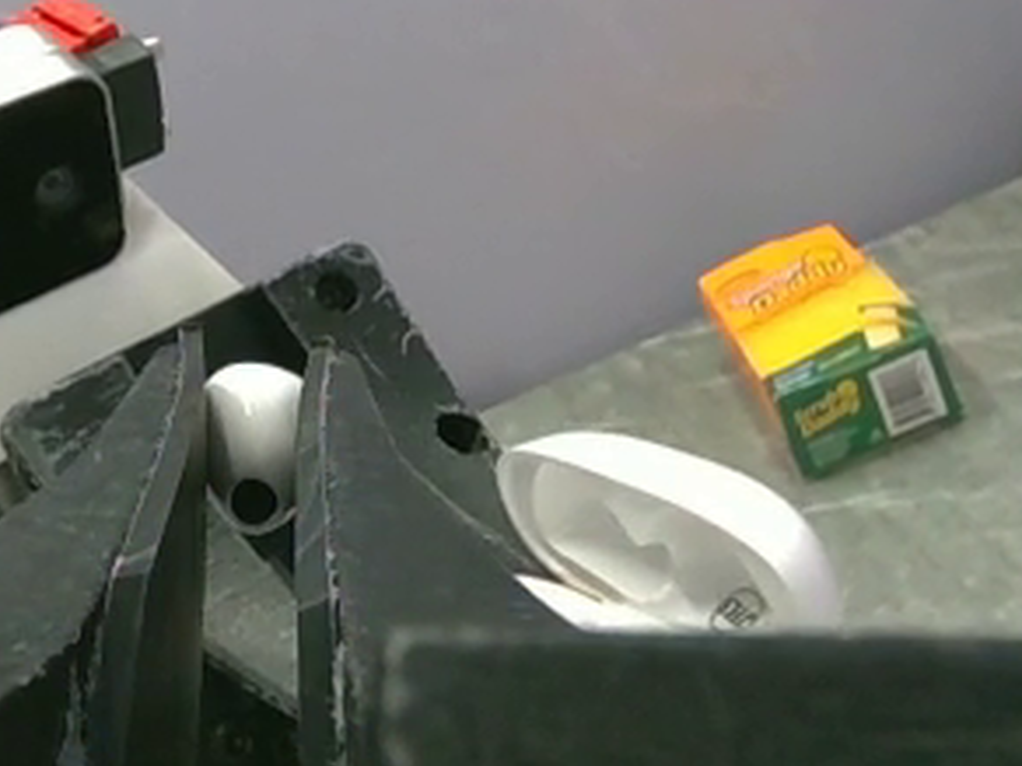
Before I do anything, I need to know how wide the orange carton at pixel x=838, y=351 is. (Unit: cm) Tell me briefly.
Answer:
Just about 7.5 cm.
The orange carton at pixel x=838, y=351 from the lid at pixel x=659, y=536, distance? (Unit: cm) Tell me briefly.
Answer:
The distance is about 45.5 cm.
